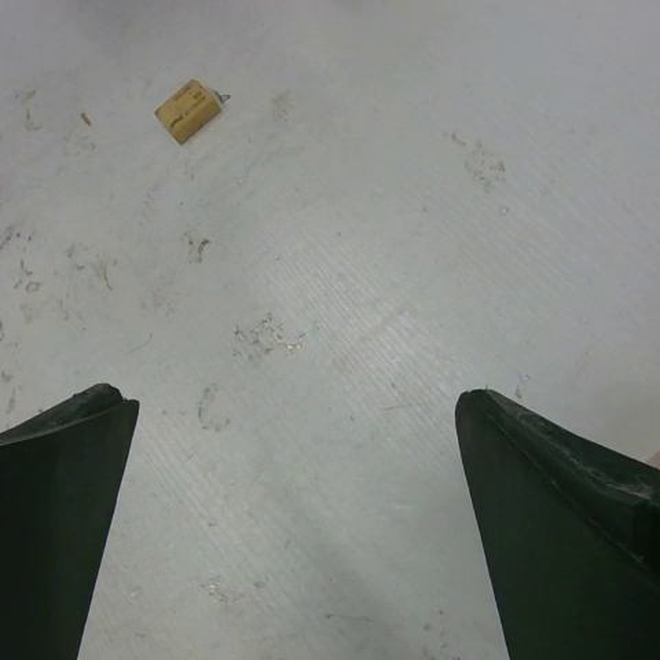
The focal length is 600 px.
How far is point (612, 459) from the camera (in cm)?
9.6
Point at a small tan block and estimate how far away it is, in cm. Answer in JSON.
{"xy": [189, 109], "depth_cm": 34.6}
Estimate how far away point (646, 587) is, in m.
0.070
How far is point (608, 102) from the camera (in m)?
0.302
